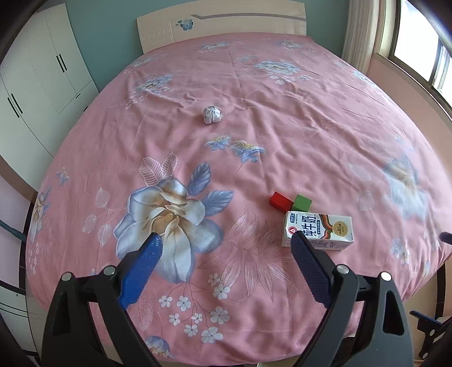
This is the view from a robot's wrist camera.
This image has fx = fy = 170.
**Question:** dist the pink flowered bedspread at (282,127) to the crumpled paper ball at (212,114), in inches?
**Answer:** It's about 7.2 inches.

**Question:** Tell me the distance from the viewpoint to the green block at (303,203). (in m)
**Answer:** Approximately 0.271 metres.

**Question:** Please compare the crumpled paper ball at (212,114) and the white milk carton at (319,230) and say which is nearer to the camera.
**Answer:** The white milk carton is closer to the camera.

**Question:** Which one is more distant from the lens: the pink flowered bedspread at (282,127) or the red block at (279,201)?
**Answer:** Probably the pink flowered bedspread.

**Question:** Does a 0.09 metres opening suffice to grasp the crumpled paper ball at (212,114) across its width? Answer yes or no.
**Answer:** yes

